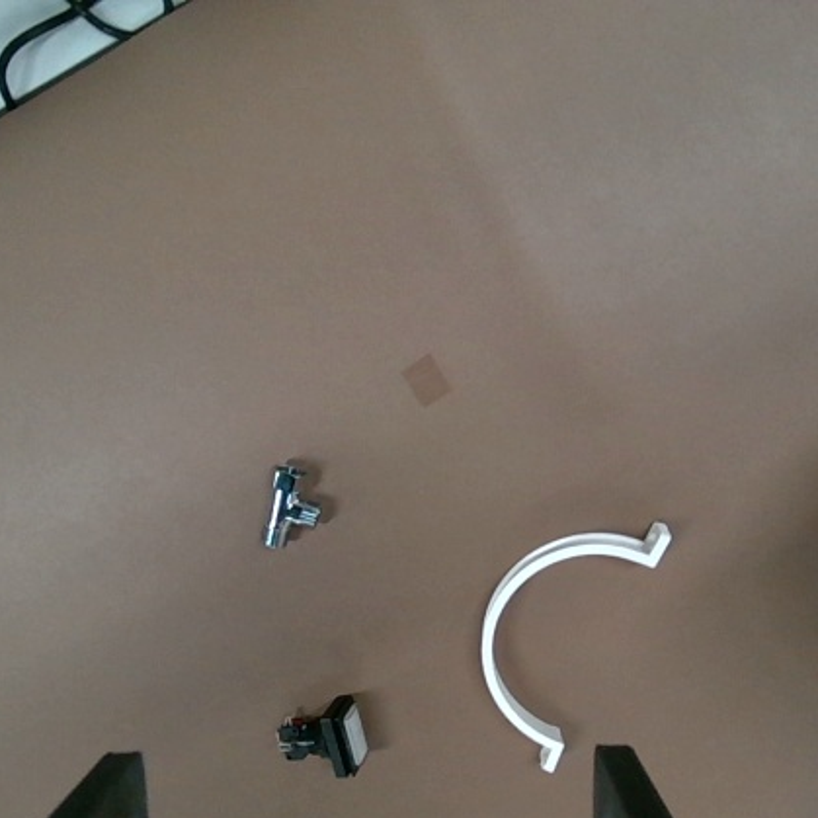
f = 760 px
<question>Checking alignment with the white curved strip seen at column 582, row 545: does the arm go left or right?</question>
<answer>right</answer>
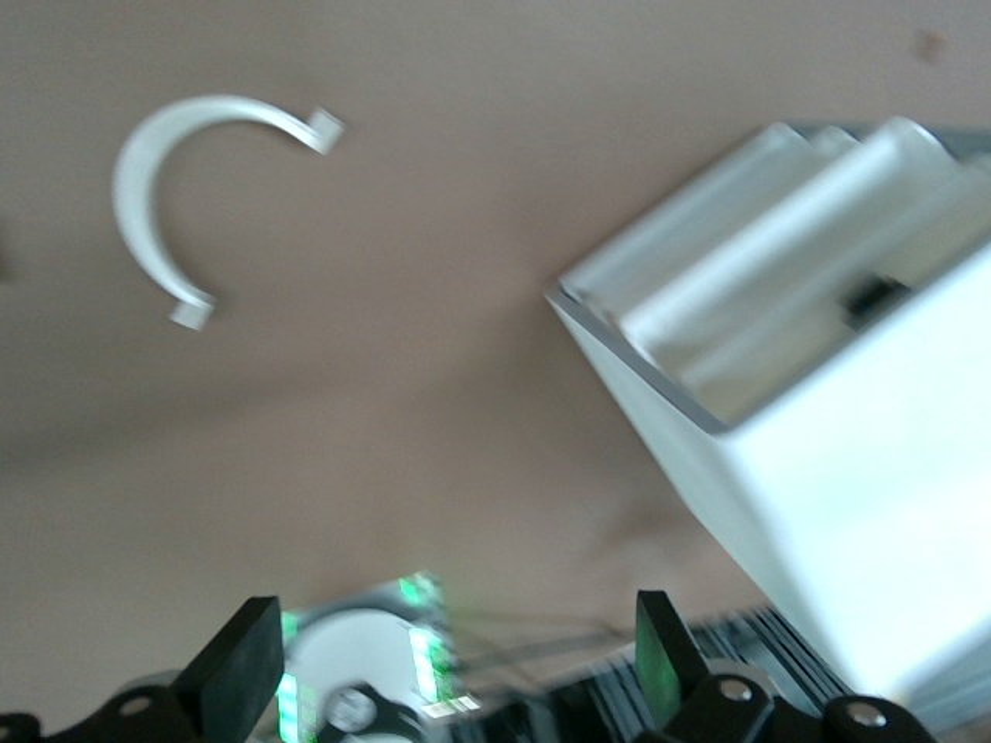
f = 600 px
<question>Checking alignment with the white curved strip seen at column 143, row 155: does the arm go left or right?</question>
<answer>left</answer>
